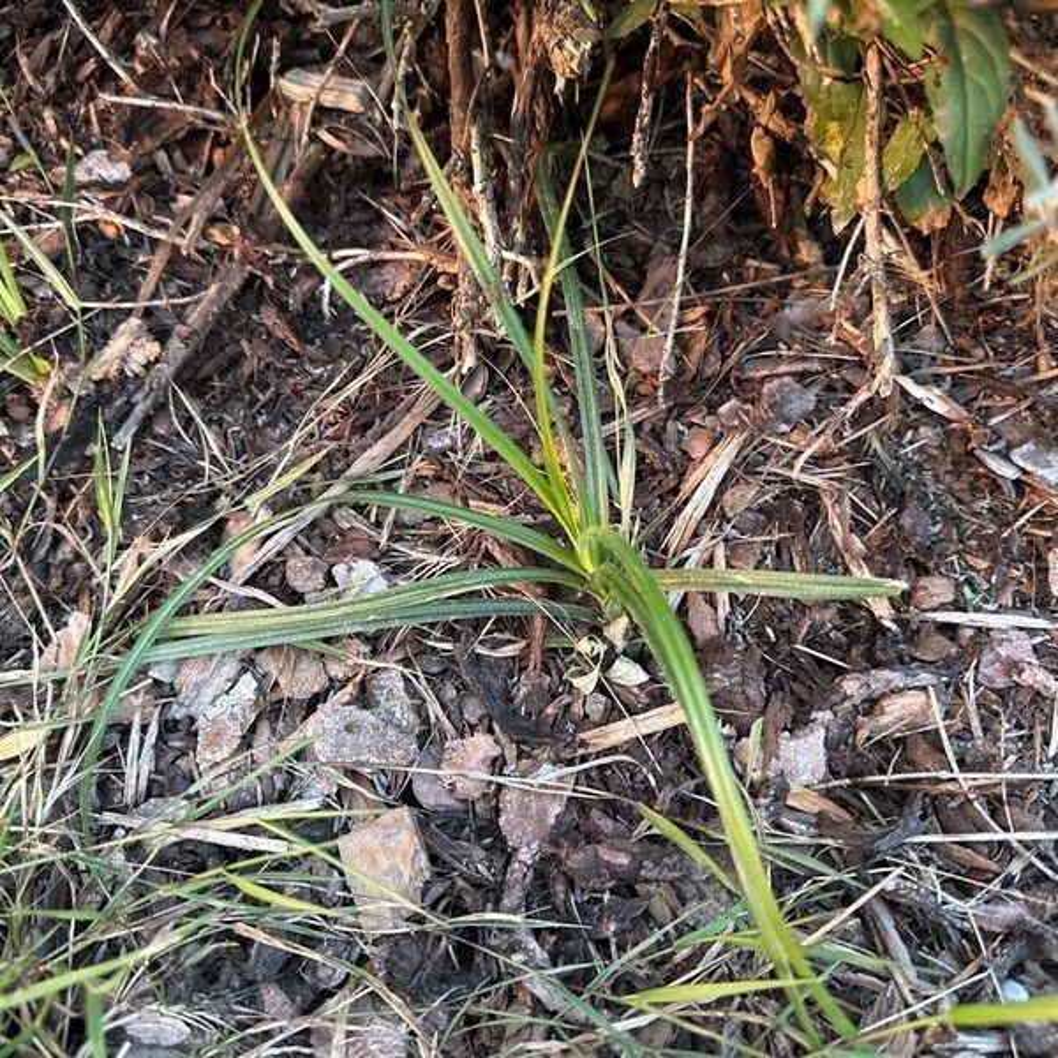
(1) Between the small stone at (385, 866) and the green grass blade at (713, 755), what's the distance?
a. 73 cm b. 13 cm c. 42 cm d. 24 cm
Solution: b
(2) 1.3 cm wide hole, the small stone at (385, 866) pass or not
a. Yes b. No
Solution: b
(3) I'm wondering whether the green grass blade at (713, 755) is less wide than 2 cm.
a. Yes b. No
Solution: a
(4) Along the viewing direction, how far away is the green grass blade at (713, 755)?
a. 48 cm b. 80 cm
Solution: a
